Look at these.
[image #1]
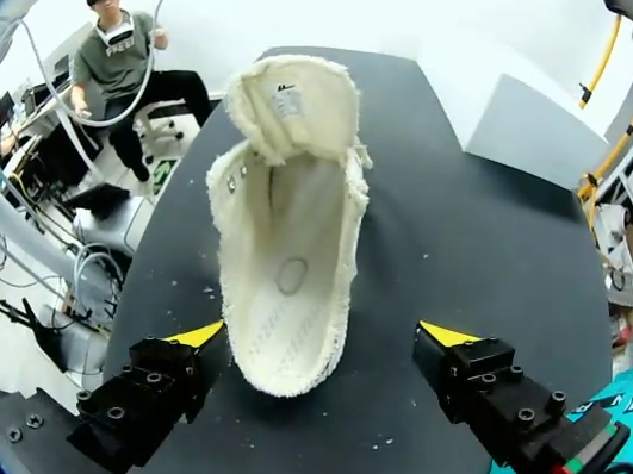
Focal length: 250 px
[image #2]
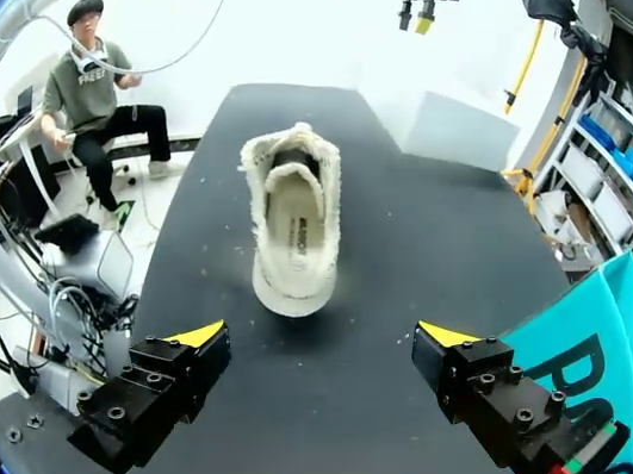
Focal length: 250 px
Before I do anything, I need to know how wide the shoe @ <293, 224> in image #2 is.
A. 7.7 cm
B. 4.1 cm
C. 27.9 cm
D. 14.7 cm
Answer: A.
